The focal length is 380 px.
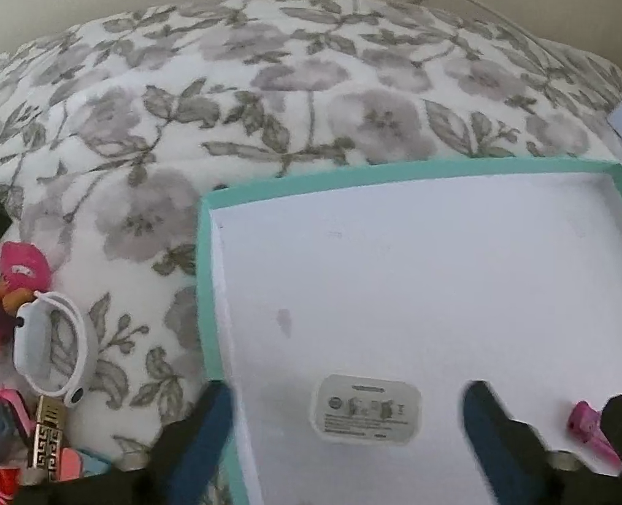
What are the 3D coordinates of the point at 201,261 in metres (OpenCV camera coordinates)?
(-0.051, 0.004, 0.170)

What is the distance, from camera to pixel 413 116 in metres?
0.247

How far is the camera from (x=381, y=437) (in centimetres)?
12.4

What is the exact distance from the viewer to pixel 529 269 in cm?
19.8

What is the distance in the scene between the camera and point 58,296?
17.3 cm

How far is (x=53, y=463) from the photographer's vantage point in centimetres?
13.3

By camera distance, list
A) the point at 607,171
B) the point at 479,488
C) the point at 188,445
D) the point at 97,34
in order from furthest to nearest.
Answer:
the point at 97,34 > the point at 607,171 > the point at 479,488 > the point at 188,445

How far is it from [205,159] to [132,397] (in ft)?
0.465

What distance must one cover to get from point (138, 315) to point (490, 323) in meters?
0.191

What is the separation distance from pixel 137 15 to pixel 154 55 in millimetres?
112

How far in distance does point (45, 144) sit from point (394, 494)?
13.67 inches

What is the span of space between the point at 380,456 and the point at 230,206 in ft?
0.476

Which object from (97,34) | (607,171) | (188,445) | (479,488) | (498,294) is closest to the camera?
(188,445)

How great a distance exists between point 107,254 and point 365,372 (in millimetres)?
165

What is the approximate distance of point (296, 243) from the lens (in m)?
0.202

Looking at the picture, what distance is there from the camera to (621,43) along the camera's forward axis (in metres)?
0.325

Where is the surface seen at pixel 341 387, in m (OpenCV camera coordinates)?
(0.011, 0.050, 0.133)

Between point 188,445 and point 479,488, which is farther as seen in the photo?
point 479,488

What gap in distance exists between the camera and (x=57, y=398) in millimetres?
154

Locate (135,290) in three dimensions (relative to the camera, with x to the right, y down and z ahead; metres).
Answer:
(-0.100, 0.020, 0.196)

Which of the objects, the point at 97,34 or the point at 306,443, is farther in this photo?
the point at 97,34

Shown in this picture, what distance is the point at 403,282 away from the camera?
0.637 ft

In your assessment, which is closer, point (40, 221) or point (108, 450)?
point (108, 450)
